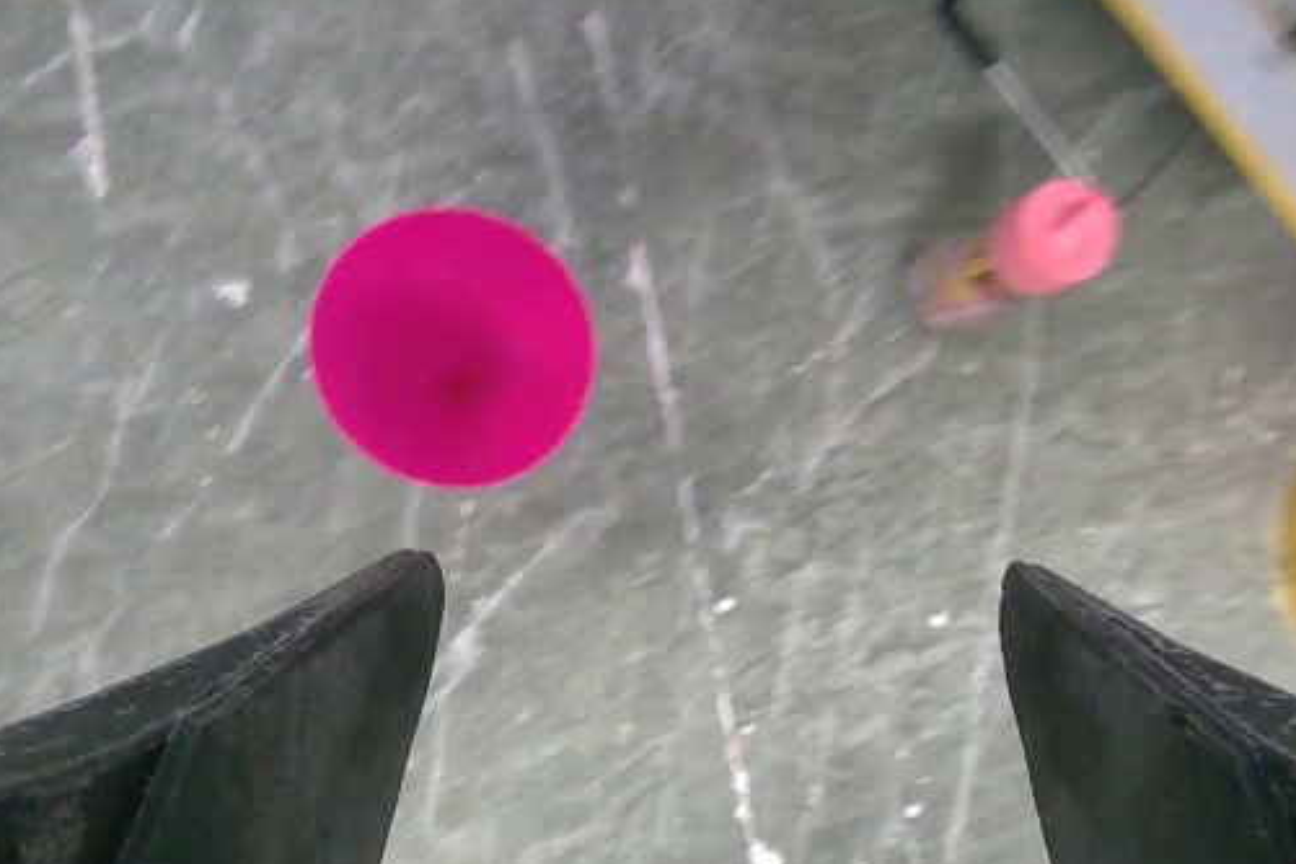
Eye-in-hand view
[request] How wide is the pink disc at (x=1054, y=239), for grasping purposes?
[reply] roughly 2.0 inches
